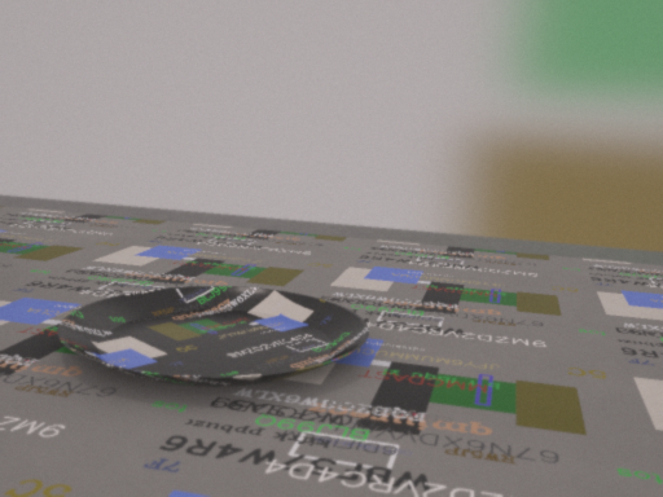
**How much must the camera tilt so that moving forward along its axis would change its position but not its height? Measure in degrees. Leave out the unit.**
11

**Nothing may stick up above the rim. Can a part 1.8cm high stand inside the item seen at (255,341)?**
No.

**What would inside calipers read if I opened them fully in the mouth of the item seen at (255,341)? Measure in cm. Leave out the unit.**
14.5

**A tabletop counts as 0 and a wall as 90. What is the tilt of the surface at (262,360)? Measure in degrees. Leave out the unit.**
0

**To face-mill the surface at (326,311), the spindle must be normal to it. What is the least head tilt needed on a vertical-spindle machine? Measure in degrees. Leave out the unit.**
32

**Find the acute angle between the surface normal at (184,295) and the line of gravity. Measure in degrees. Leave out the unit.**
32

